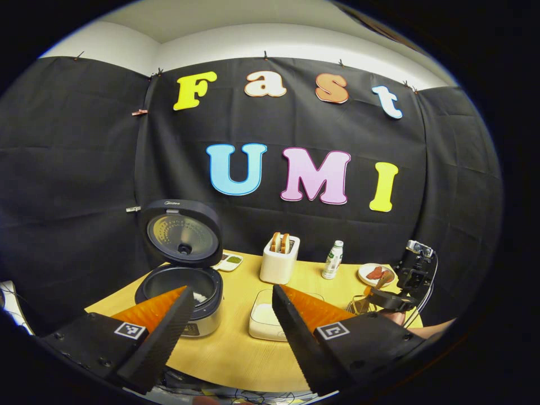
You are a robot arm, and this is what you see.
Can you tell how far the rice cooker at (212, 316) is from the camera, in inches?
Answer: 13.2
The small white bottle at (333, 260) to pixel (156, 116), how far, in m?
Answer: 1.394
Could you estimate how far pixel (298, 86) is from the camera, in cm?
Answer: 82.3
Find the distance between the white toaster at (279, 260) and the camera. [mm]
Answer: 662
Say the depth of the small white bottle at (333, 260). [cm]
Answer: 70.2
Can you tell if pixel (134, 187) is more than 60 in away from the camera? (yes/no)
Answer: no
